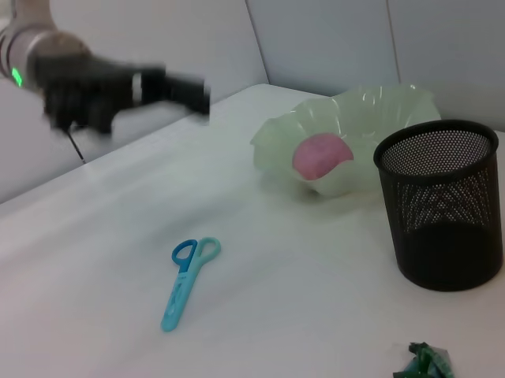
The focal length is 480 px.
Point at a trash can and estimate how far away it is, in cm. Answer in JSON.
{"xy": [447, 150], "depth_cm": 37.2}
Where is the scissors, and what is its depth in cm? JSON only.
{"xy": [192, 264], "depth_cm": 47.6}
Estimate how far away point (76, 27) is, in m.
0.794
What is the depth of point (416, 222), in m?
0.337
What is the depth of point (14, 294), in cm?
54.1
